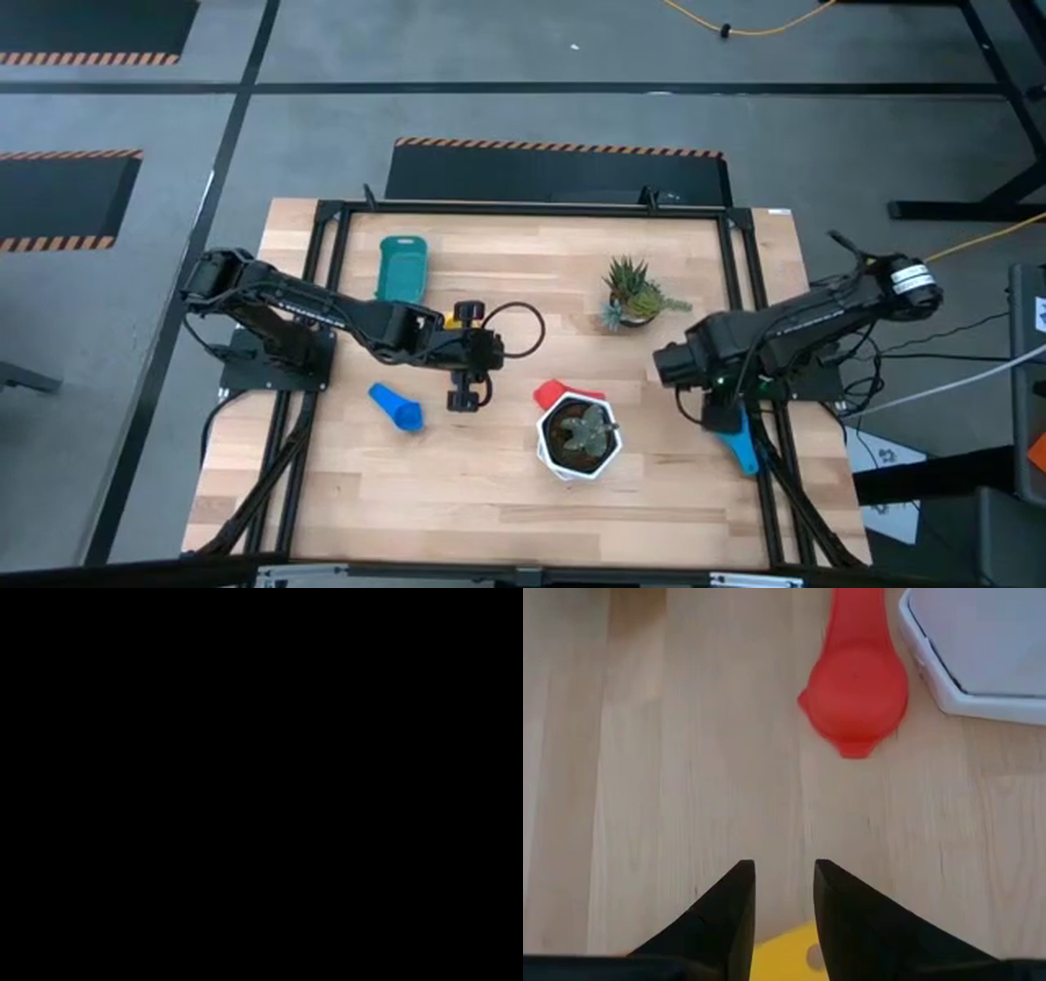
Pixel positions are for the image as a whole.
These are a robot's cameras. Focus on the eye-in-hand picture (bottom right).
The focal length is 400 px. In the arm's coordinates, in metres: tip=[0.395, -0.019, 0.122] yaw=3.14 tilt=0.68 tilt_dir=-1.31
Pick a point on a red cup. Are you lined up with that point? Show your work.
Red cup: pixel (853, 684)
Where the gripper would land if it went straight down: (810, 904)
Error right in the picture ≈ 0.031 m
Error up in the picture ≈ 0.115 m
Picture right, in the arm's axes = (cos(yaw), sin(yaw)) = (cos(3.14), sin(3.14)) = (-1.000, 0.002)
Picture up, in the arm's axes = (-sin(yaw), cos(yaw)) = (-0.002, -1.000)
Move = error right × picture right + error up × picture up = 0.031 × (-1.000, 0.002) + 0.115 × (-0.002, -1.000) = (-0.031, -0.115) m
Target = tip + move = (0.395, -0.019) + (-0.031, -0.115) = (0.364, -0.134) m
Length of the move = √((-0.031)² + (-0.115)²) = 0.119 m
Lined up (within 0.02 m)? 0.119 ≥ 0.02, so no
